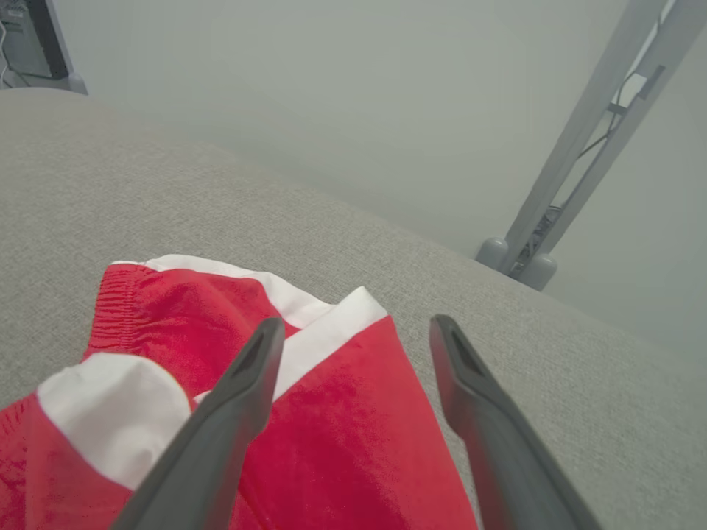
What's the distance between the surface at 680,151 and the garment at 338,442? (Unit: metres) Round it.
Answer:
0.51 metres
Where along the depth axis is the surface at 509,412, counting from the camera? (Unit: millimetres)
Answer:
71 millimetres
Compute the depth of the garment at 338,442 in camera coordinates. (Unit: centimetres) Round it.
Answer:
13 centimetres
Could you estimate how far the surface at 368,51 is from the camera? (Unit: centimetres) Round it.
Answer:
50 centimetres
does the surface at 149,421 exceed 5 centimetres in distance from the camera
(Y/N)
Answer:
Y
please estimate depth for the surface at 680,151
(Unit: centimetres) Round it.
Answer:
41 centimetres
